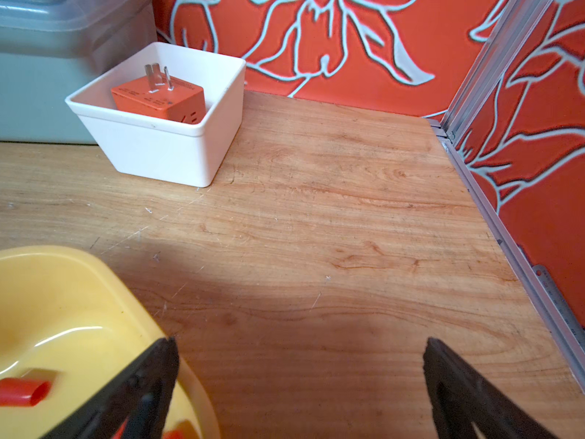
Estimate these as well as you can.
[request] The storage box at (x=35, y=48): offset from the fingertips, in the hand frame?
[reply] 242 millimetres to the left, 114 millimetres up and 192 millimetres forward, gripper frame.
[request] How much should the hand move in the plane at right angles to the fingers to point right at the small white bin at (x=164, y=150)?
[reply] The offset is 127 millimetres to the left and 38 millimetres up.
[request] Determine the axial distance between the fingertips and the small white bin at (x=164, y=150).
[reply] Estimated 157 millimetres.
